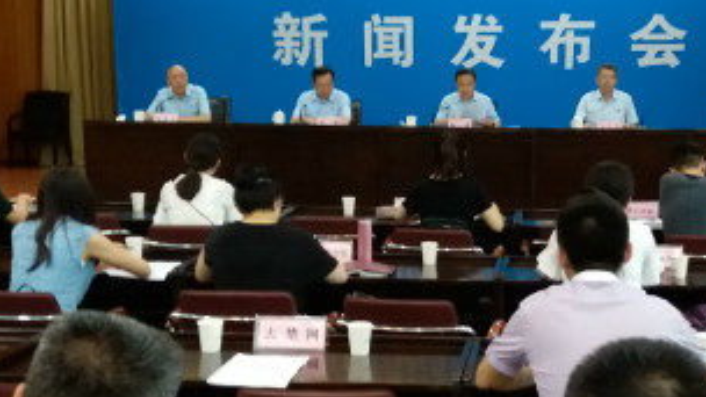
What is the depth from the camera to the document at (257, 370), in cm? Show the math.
Edge pixels: (206, 381), (308, 358)
Actual size across the view ≈ 28.2 cm
Apparent size = √((308 − 206)² + (381 − 358)²) = 105 px
Focal length ≈ 1200 px
Depth = focal length × actual size / apparent size = 1200 × 28.2 / 105 = 322.3 cm
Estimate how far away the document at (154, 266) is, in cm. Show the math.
Edge pixels: (103, 270), (176, 270)
Actual size across the view ≈ 28.7 cm
Apparent size = 176 − 103 = 73 px
Depth = focal length × actual size / apparent size = 1200 × 28.7 / 73 = 471.8 cm
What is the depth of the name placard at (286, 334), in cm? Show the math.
Edge pixels: (253, 334), (327, 334)
Actual size across the view ≈ 21.9 cm
Apparent size = 327 − 253 = 74 px
Depth = focal length × actual size / apparent size = 1200 × 21.9 / 74 = 355.1 cm
